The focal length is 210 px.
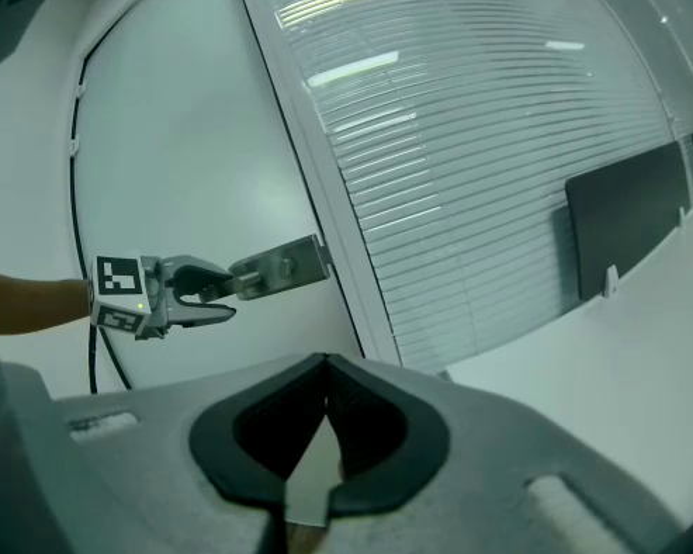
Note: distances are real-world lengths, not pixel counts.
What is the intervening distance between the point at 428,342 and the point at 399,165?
0.307 metres

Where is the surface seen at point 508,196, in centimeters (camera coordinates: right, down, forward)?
(28.3, -12.9, 30.3)

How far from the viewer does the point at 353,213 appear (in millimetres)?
318

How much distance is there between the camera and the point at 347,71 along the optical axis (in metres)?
0.268

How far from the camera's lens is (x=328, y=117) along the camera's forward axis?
0.955 ft

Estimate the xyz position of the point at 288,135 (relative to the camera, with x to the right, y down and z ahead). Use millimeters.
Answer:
(-98, -244, 308)

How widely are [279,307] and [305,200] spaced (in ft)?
0.665

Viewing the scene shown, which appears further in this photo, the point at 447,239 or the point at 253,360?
the point at 253,360

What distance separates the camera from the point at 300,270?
0.310m

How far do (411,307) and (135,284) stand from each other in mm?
395

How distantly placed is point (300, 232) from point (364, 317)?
179 millimetres

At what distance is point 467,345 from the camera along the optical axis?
0.367m

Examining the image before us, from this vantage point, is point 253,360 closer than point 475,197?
No

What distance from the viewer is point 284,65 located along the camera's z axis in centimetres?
25.8

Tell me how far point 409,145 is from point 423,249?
172 mm

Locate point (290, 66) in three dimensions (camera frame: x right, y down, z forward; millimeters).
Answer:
(-96, -372, 259)

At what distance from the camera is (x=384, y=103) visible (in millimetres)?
281

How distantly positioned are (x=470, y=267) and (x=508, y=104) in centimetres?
31.2

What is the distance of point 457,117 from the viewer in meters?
0.277

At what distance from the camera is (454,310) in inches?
13.95
